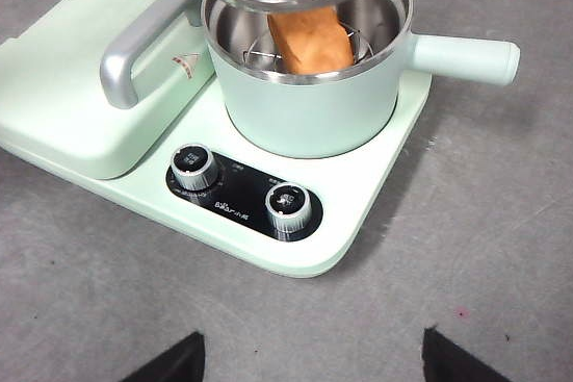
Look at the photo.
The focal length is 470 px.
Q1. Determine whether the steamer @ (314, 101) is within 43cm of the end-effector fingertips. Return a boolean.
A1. True

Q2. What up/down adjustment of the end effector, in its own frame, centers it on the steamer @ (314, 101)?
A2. 3.9cm up

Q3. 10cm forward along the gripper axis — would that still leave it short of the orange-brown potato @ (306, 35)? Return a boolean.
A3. True

